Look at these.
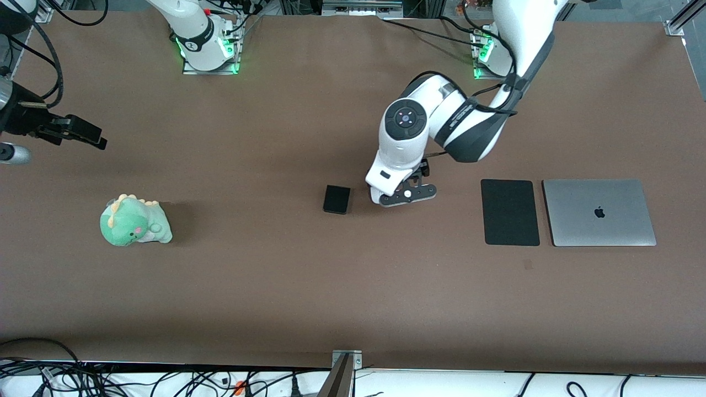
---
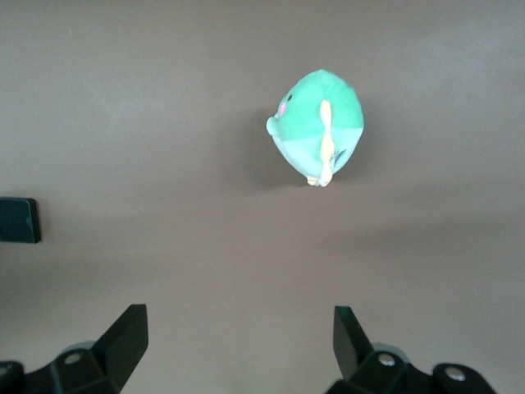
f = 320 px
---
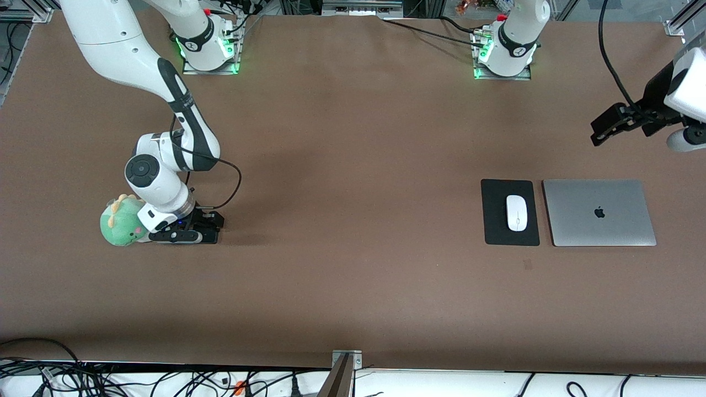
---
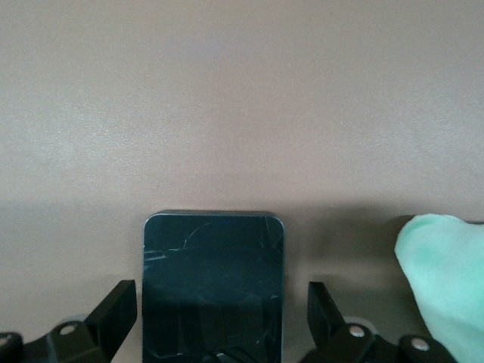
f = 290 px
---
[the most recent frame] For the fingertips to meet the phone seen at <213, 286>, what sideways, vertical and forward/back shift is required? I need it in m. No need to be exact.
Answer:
It's 0.00 m left, 0.01 m up and 0.01 m back.
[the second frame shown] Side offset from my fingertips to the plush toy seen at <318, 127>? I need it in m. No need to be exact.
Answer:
0.07 m right.
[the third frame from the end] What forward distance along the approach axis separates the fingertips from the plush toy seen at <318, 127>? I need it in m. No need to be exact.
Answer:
0.20 m or so.
